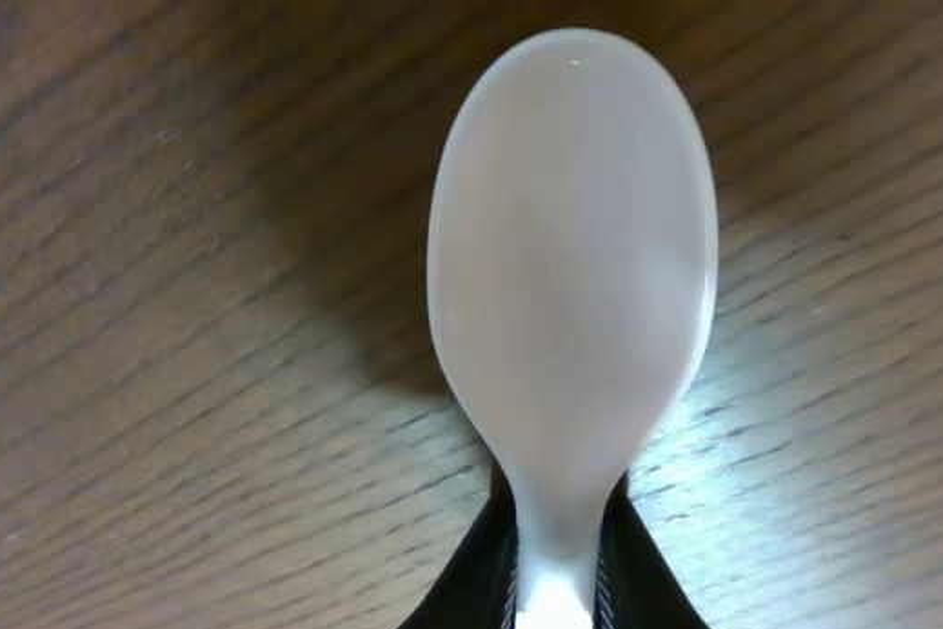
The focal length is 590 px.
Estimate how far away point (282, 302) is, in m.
0.078
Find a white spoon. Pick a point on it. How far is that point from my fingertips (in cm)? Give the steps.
Where the fingertips would meet: at (553, 541), depth ≈ 9.5 cm
White spoon: at (573, 246), depth ≈ 6.9 cm
Forward = object depth − fingertip depth = 6.9 − 9.5 = -2.6 cm
Right of the fingertips ≈ 0.2 cm
Down from the fingertips ≈ -4.4 cm
Straight-line distance = √(forward² + right² + down²) = √((-2.6)² + 0.2² + (-4.4)²) = 5.1 cm
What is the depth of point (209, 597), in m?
0.110
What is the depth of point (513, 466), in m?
0.084
